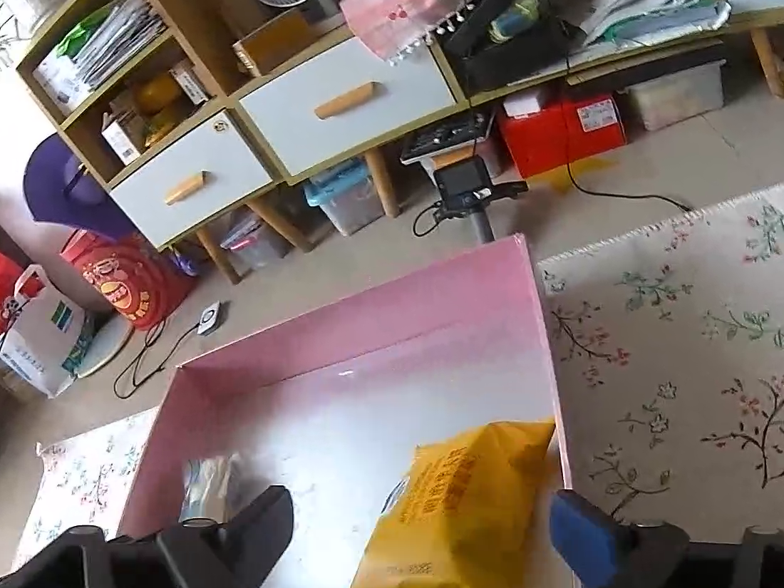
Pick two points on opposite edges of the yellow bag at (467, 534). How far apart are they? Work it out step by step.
Physical size ≈ 5.0 cm
Edges: (381, 518), (523, 545)
Apparent size = √((523 − 381)² + (545 − 518)²) = 145 px
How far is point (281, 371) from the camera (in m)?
0.339
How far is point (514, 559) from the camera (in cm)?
16.8
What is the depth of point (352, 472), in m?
0.273
